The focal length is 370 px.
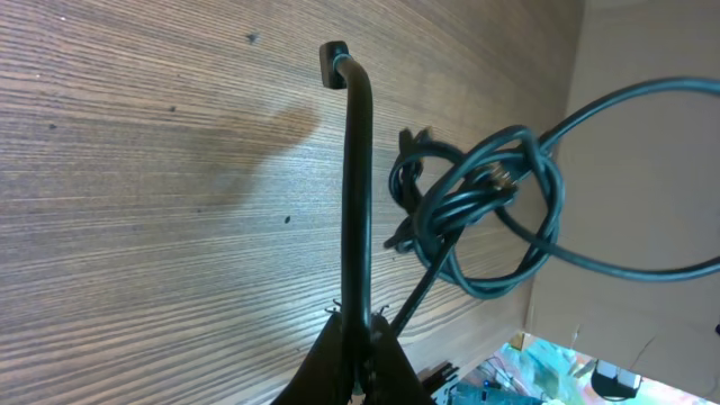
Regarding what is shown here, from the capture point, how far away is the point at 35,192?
0.636ft

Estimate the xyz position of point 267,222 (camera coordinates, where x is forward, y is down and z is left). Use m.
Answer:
(0.304, 0.015, 0.078)

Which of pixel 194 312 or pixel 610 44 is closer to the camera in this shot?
pixel 194 312

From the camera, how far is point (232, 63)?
25.8 cm

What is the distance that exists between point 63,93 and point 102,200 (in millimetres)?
62

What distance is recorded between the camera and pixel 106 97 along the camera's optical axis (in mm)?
209

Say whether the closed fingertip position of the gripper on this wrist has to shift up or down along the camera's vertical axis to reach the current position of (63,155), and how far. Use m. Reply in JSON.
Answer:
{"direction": "up", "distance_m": 0.060}

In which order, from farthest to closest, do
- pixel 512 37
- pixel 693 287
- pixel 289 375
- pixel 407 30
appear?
pixel 693 287
pixel 512 37
pixel 407 30
pixel 289 375

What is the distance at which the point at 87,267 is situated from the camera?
21.7 cm

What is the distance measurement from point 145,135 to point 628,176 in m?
0.866

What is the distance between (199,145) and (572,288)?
0.862 meters

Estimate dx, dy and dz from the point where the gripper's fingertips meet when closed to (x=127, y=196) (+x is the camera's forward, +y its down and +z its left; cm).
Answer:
(13.1, -3.8, 14.4)

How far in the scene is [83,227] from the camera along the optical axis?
0.212 meters

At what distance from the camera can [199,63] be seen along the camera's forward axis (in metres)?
0.243

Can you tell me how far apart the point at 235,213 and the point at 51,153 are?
4.59 inches

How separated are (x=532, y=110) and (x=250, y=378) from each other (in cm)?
64.2

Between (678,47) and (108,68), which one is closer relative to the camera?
(108,68)

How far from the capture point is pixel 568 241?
32.65 inches

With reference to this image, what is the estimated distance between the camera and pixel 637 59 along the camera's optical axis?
2.411 ft

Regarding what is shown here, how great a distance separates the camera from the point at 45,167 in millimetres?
195

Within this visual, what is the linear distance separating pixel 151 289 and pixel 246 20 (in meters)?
0.200

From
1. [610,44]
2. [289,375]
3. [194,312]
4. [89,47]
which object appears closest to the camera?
[89,47]

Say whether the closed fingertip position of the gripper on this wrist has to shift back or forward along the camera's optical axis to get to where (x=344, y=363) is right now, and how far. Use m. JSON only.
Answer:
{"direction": "back", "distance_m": 0.020}

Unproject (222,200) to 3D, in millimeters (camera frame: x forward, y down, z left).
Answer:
(272, -2, 103)

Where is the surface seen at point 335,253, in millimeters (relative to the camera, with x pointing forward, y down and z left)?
(369, 50, 25)

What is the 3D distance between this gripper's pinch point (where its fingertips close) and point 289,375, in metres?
0.299

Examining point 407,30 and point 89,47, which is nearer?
point 89,47
